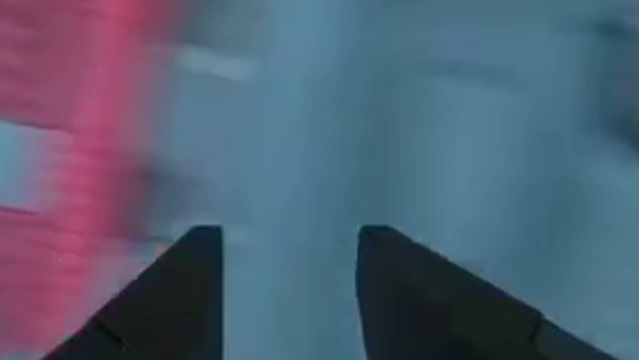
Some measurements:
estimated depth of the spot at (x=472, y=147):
0.18 m
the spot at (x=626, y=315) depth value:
0.18 m
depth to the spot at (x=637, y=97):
0.19 m
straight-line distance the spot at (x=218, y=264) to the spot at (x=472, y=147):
0.11 m
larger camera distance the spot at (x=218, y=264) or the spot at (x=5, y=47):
the spot at (x=5, y=47)
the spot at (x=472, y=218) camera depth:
0.18 m
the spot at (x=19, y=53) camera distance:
0.19 m
